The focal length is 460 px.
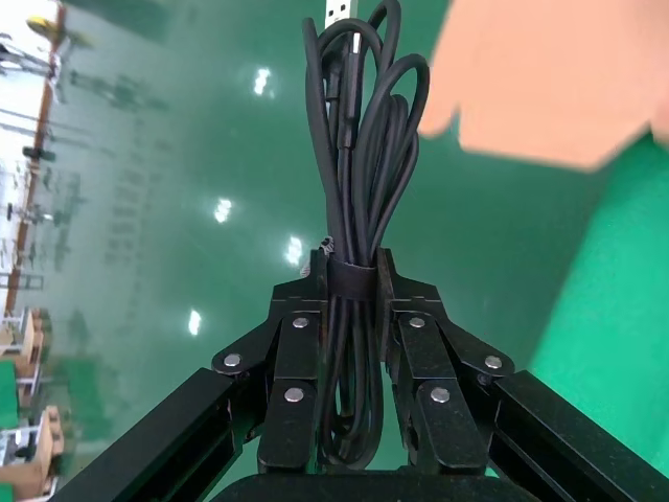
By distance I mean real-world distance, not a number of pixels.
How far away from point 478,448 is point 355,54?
0.406 ft

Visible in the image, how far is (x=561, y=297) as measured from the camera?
413 mm

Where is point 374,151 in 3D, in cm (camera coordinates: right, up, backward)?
(1.3, 3.3, -15.3)

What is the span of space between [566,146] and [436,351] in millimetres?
381

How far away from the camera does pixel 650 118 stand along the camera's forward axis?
369 millimetres

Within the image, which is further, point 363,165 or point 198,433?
point 363,165

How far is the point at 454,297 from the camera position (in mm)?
499

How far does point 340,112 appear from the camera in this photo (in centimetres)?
15.5

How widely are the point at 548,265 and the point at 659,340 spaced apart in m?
0.105

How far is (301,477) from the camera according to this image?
0.070m

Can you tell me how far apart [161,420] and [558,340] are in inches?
15.88

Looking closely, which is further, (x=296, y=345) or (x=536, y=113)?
(x=536, y=113)

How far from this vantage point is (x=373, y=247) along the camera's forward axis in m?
0.158

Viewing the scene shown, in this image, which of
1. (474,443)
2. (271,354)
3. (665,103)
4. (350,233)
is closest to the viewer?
(474,443)

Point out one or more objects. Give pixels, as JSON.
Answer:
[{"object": "data cable", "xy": [361, 199]}]

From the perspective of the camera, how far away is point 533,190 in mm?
443

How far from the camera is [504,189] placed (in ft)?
1.530

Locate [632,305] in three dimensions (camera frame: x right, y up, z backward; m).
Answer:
(0.243, -0.045, -0.372)
